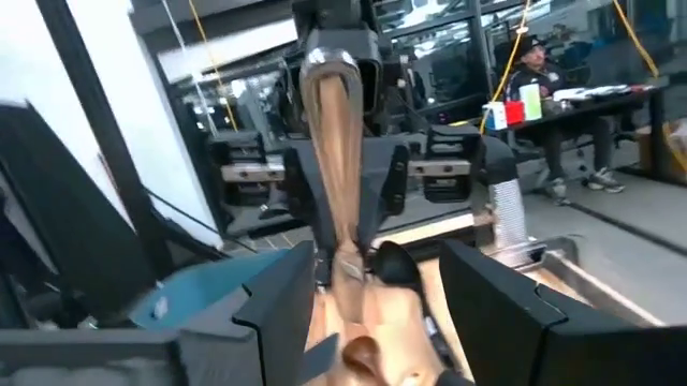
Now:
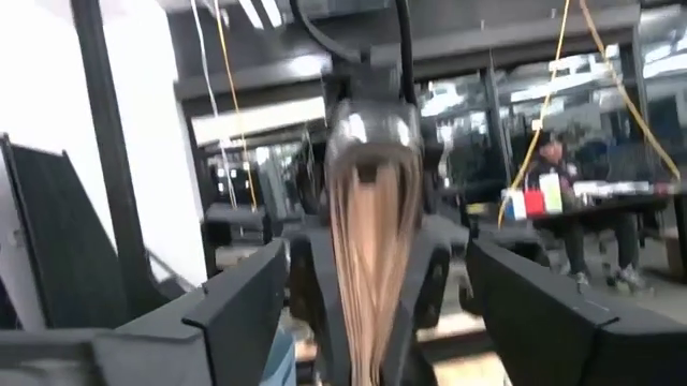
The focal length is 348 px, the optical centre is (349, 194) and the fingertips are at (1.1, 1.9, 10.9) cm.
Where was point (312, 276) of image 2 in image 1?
[302, 177]
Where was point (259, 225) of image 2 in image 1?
[253, 143]
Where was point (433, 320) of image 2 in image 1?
[399, 206]
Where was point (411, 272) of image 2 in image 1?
[378, 165]
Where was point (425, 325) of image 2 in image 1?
[394, 212]
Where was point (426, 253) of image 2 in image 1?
[390, 151]
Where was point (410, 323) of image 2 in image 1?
[378, 202]
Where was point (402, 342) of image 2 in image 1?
[371, 213]
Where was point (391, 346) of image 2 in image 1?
[362, 214]
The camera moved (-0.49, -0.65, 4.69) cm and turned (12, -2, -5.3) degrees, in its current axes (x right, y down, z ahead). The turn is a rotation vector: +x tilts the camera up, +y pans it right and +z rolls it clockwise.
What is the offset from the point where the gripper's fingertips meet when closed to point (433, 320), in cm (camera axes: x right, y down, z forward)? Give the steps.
Same point in image 1: (399, 206)
Lens distortion: small
With the camera's turn undone = (399, 206) rotated by (-12, 2, 5.3) degrees = (408, 286)
Shift in y = 286 - 320 = -34 px
Pixels from centre = 286 - 194 = 92 px
Depth = (focal length * move down - pixels from centre * move ahead) / shift = (348 * (-0.65) - 92 * 4.69) / (-34) = (-226.2 - 431.48) / (-34) = -657.68 / (-34) = 19.3 cm
Right of the camera = (x - centre x) * depth / focal length = (433 - 349) * 19.3 / 348 = 4.7 cm
Down from the camera = (y - centre y) * depth / focal length = (320 - 194) * 19.3 / 348 = 7.0 cm
From the fingertips = (right, down, depth) - fingertips = (4.7, 7.0, 19.3) - (1.1, 1.9, 10.9) = (3.6, 5.1, 8.4) cm
Would closing now pinch that exact spot? no
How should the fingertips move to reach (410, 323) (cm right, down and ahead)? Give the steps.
Same point in image 1: (378, 202)
Lens distortion: small
With the camera's turn undone = (378, 202) rotated by (-12, 2, 5.3) degrees = (387, 280)
Shift in y = 280 - 323 = -43 px
Pixels from centre = 280 - 194 = 86 px
Depth = (focal length * move down - pixels from centre * move ahead) / shift = (348 * (-0.65) - 86 * 4.69) / (-43) = (-226.2 - 403.34) / (-43) = -629.54 / (-43) = 14.6 cm
Right of the camera = (x - centre x) * depth / focal length = (410 - 349) * 14.6 / 348 = 2.6 cm
Down from the camera = (y - centre y) * depth / focal length = (323 - 194) * 14.6 / 348 = 5.4 cm
From the fingertips = (right, down, depth) - fingertips = (2.6, 5.4, 14.6) - (1.1, 1.9, 10.9) = (1.5, 3.5, 3.7) cm
Would closing now pinch that exact spot? no
